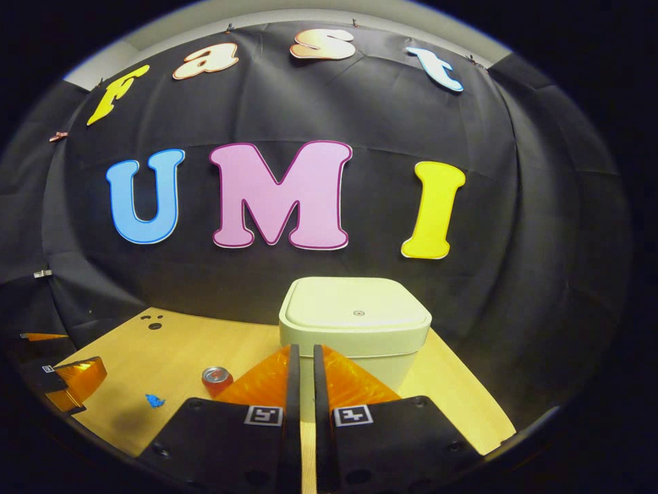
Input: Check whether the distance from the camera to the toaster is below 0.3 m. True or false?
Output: No toaster in view, so I can't say.
Input: what's the real distance the point at <260, 215> to the point at <179, 178>
Output: 0.266 m
Input: Give the pixel coordinates of the bin.
Output: <356, 330>
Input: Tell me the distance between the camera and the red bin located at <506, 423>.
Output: I don't see any red bin in this image.
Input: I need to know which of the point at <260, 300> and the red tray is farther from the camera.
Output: I can't see the red tray here.
Input: Tell me the distance between the camera and the can located at <216, 379>.
Output: 0.281 m
Input: Depth reading at the point at <445, 290>?
Output: 0.618 m
